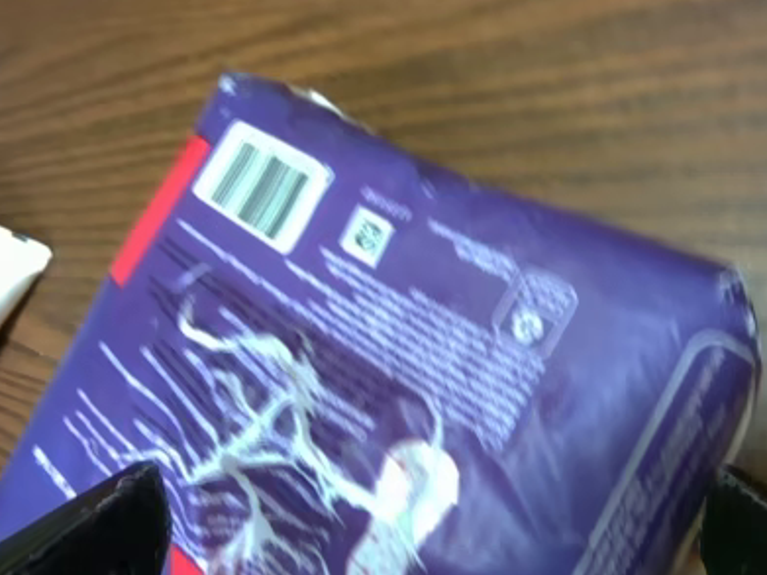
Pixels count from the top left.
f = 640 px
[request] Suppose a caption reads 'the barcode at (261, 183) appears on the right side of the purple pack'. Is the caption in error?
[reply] yes
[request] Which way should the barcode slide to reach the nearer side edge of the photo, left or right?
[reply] left
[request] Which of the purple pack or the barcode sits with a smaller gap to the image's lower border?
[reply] the purple pack
